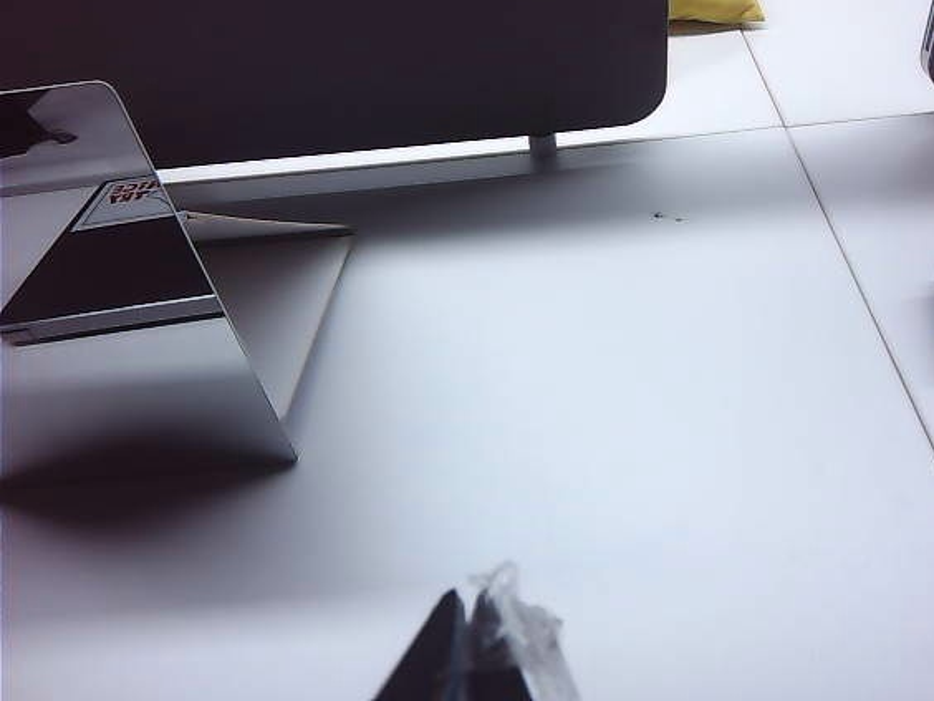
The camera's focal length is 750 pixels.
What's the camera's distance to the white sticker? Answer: 0.322m.
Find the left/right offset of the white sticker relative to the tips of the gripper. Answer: Left: 0.171m.
